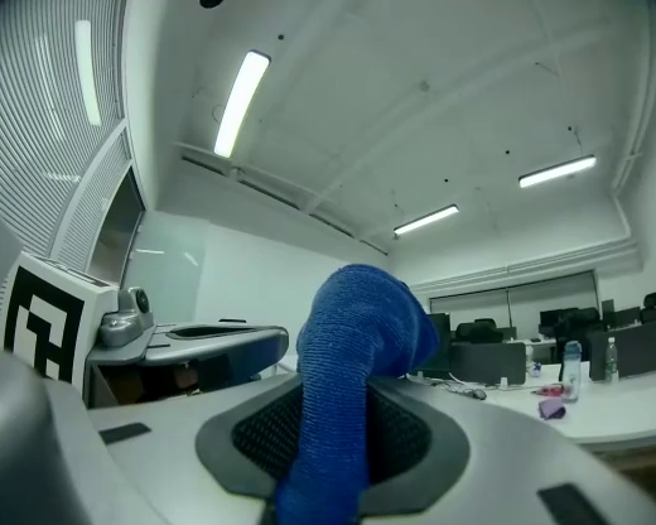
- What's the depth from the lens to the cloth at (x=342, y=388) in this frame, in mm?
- About 82 millimeters.
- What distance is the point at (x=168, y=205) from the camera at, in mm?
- About 2340 millimeters.
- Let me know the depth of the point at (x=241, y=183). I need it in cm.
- About 321.7 centimeters.
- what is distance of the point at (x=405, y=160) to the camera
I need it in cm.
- About 265.3 centimeters.
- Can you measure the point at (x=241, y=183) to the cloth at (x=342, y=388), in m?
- About 3.820 meters.
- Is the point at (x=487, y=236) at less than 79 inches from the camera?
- No.
